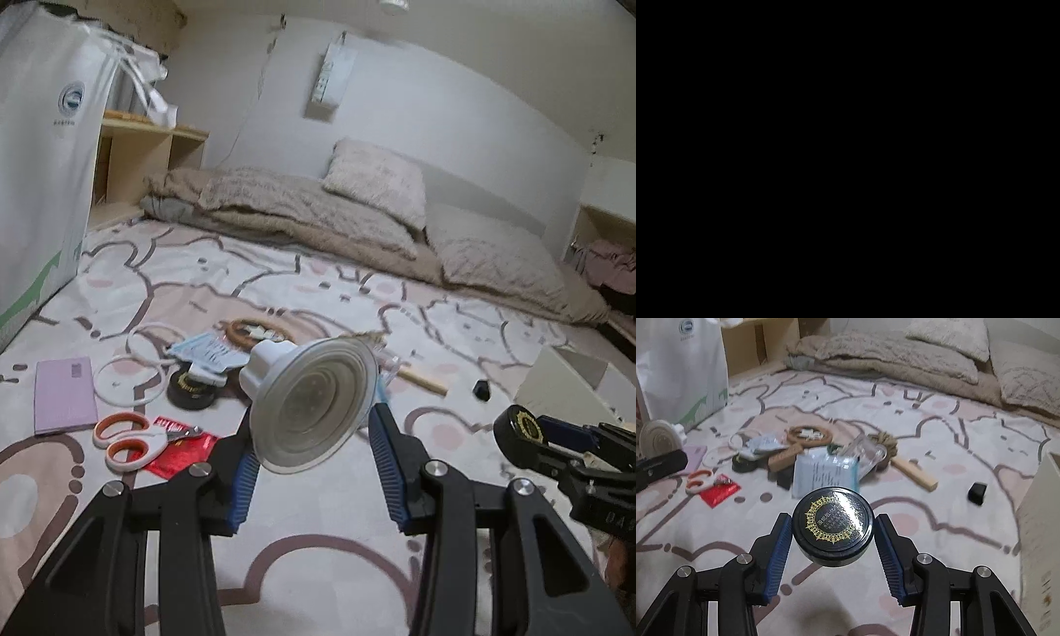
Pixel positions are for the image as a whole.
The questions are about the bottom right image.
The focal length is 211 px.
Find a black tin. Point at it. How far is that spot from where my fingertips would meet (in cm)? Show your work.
Where the fingertips would meet: pixel (835, 523), depth ≈ 12.9 cm
Black tin: pixel (832, 527), depth ≈ 10.9 cm
Ahead = object depth − fingertip depth = 10.9 − 12.9 = -2.0 cm
Right of the fingertips ≈ -0.2 cm
Down from the fingertips ≈ -0.3 cm
Distance = √(ahead² + right² + down²) = √((-2.0)² + (-0.2)² + (-0.3)²) = 2.0 cm
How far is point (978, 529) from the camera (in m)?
0.22
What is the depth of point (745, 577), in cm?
6.5
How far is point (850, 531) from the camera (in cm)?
10.7
